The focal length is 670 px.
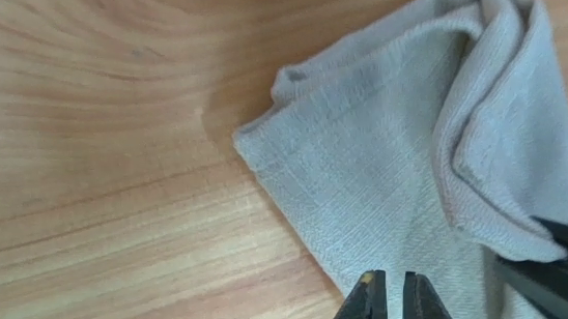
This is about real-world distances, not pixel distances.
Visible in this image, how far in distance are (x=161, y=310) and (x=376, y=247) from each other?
6.2cm

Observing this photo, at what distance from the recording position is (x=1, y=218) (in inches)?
6.65

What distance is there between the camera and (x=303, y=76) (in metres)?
0.183

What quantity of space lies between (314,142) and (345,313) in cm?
7.2

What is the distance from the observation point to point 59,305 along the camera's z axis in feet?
0.584

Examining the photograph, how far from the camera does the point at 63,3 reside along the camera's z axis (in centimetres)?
16.3

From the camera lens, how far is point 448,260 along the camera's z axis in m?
0.202

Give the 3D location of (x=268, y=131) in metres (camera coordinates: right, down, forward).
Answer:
(-0.003, -0.007, 0.177)

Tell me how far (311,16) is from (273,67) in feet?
0.057

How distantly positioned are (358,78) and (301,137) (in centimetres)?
2.2

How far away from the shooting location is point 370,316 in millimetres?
114

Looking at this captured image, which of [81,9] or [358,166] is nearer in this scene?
[81,9]

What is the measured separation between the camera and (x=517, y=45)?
0.184m

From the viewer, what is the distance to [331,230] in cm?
19.0

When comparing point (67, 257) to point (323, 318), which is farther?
point (323, 318)

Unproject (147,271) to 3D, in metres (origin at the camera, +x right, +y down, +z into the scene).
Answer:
(-0.035, 0.030, 0.184)

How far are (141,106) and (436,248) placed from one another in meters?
0.093

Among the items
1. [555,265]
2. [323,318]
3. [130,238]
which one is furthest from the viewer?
[323,318]

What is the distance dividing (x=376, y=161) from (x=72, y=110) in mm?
78

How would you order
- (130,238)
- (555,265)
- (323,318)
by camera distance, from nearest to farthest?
(555,265) < (130,238) < (323,318)

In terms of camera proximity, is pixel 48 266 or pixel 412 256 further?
pixel 412 256

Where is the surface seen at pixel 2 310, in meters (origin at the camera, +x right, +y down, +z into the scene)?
(-0.067, 0.037, 0.174)

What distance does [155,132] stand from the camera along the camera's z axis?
0.579 feet
